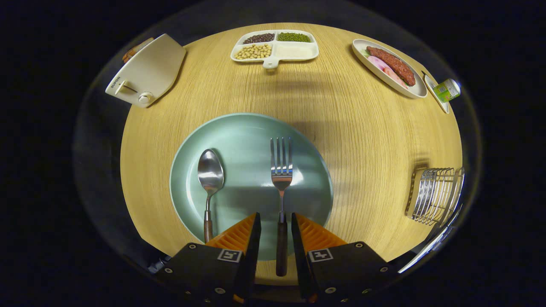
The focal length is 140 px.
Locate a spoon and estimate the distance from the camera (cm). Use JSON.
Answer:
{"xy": [210, 175], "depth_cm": 17.0}

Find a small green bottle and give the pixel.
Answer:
[447,89]

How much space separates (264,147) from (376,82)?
0.813 ft

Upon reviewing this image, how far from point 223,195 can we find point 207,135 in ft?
0.315

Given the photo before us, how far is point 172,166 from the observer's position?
0.153m

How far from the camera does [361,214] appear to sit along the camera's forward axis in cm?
16.4

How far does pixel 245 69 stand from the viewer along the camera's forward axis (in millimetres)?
197

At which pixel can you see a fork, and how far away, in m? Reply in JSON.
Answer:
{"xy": [281, 168], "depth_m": 0.167}

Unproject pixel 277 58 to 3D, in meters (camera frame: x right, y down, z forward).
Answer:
(0.003, -0.191, 0.173)

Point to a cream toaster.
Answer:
(147, 70)

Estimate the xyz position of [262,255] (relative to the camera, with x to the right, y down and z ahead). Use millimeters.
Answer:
(-18, 152, 147)

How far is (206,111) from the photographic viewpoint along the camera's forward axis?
196 mm

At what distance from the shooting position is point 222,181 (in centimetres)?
17.2

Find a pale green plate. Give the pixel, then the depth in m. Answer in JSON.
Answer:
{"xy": [247, 136], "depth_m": 0.175}

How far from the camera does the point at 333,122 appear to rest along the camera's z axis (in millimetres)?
178

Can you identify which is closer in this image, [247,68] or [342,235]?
[342,235]

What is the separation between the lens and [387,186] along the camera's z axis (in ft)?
0.532

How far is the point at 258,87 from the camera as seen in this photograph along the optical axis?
192mm

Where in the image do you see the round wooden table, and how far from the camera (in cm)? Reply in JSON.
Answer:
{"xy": [367, 140], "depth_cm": 17.1}

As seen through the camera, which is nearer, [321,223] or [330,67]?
[321,223]

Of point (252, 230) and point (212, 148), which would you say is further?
point (212, 148)

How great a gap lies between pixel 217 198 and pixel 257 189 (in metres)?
0.061

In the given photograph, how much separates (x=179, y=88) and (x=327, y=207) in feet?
1.202
